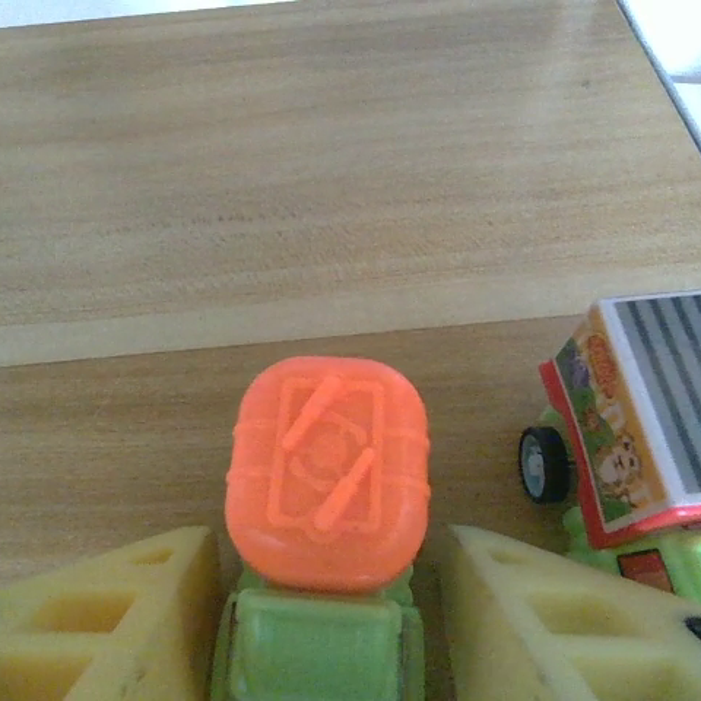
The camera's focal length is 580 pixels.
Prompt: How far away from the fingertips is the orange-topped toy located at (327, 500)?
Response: Roughly 1.3 in.

